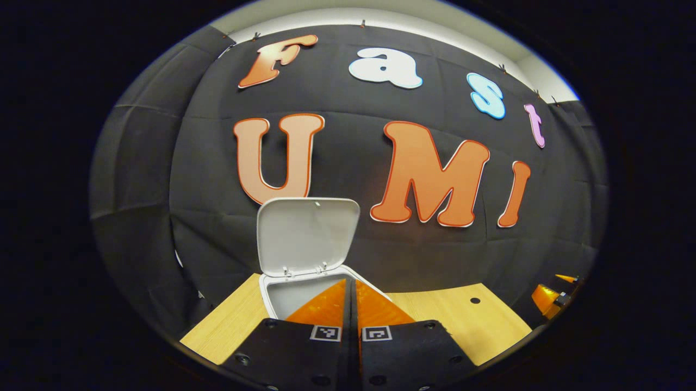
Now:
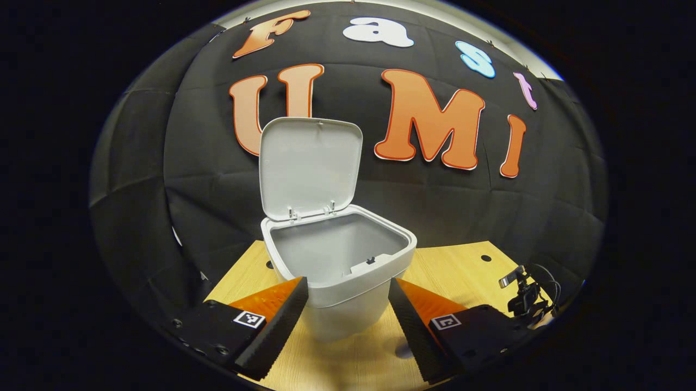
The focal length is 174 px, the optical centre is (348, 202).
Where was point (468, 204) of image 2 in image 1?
[462, 256]
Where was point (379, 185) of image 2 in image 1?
[373, 243]
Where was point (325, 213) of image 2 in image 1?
[317, 272]
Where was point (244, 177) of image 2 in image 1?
[246, 221]
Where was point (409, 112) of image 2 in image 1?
[408, 173]
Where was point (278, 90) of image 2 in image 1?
[279, 139]
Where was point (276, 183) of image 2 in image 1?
[273, 250]
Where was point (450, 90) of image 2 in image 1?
[454, 143]
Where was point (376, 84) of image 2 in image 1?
[377, 140]
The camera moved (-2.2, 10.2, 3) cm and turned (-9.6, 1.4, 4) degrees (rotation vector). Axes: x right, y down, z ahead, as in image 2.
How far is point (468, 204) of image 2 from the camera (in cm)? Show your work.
Same point in image 1: (462, 256)
Lens distortion: too large to triangulate
Depth by eye ≈ 55.6 cm
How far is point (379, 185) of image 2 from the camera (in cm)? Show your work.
Same point in image 1: (373, 243)
Lens distortion: too large to triangulate
Depth by eye ≈ 50.9 cm
